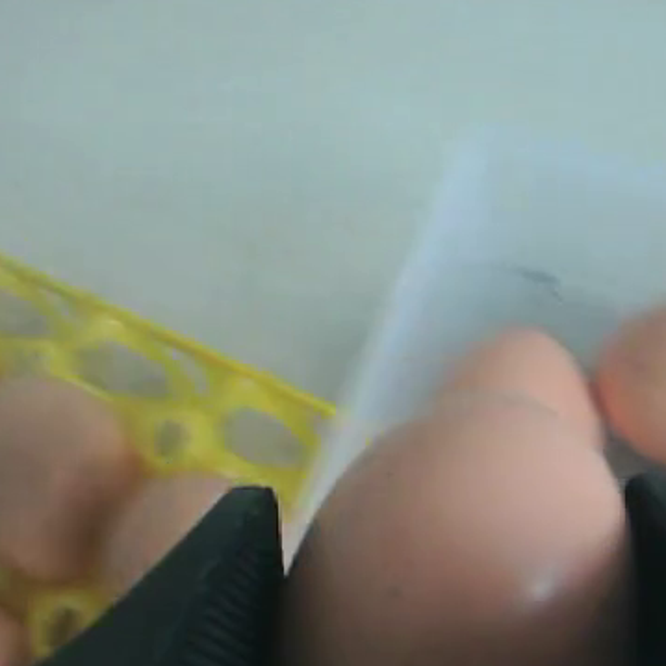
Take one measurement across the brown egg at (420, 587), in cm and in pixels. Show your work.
Real size ≈ 3.8 cm
Opposite edges: (286, 587), (631, 587)
Size in pixels = 631 - 286 = 345 px
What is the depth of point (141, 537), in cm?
19.1
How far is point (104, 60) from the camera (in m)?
0.332
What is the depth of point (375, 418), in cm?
25.8
